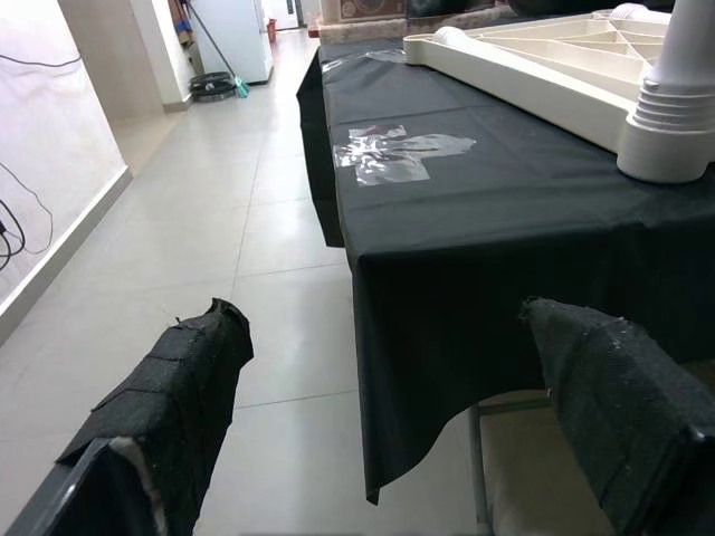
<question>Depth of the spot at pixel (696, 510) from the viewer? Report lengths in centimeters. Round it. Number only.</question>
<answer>6</answer>
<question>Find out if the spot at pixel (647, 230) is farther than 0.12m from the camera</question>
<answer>Yes</answer>
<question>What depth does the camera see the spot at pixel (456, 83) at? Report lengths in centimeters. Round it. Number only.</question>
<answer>62</answer>
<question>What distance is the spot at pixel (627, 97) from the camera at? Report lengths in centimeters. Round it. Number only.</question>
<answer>39</answer>
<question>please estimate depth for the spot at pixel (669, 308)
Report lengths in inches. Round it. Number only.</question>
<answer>11</answer>
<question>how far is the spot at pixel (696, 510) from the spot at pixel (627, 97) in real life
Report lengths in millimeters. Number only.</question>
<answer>420</answer>
